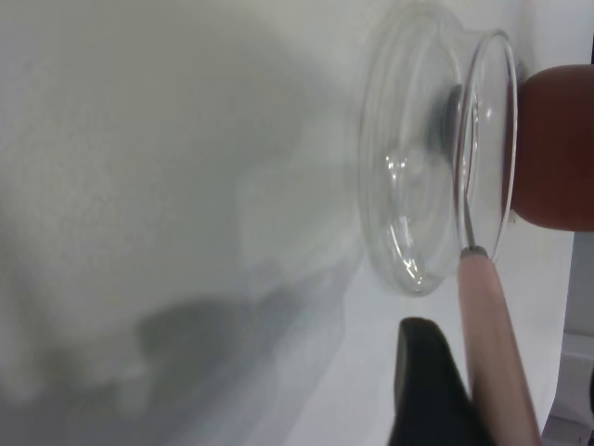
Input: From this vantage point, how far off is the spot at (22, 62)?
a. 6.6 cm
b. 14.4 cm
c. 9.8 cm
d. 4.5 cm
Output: a. 6.6 cm
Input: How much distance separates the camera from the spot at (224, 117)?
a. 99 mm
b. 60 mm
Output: a. 99 mm
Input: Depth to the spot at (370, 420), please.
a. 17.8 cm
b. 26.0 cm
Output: a. 17.8 cm
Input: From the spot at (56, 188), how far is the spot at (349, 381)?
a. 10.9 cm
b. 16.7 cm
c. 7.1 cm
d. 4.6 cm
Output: a. 10.9 cm
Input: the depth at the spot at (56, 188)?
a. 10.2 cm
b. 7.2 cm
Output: b. 7.2 cm
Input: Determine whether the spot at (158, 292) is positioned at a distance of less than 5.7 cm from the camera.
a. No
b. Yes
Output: a. No
